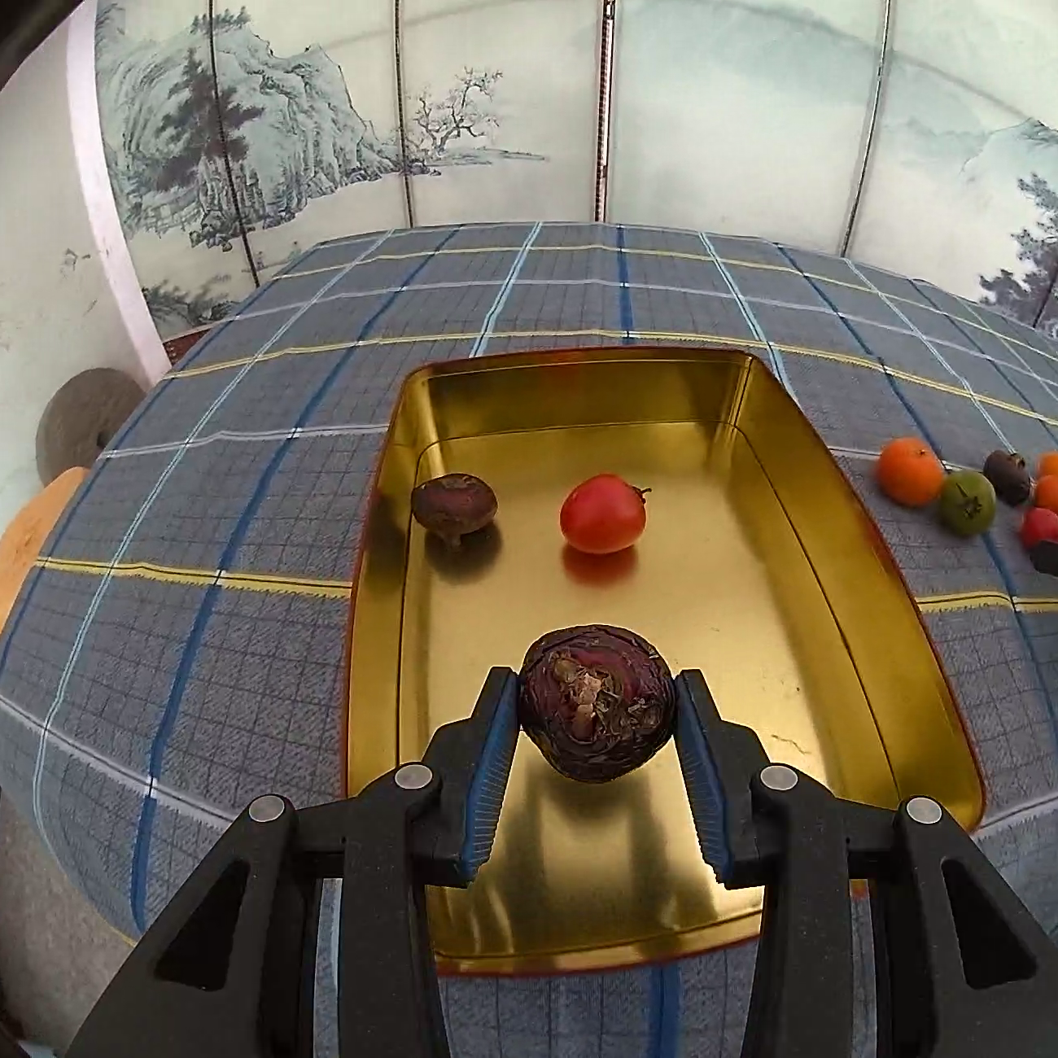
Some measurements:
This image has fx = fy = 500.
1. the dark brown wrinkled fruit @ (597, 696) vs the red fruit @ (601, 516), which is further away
The red fruit.
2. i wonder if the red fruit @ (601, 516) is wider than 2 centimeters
Yes.
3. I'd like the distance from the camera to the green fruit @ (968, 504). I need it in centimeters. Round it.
21 centimeters.
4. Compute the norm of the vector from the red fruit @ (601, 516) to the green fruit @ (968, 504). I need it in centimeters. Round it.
19 centimeters.
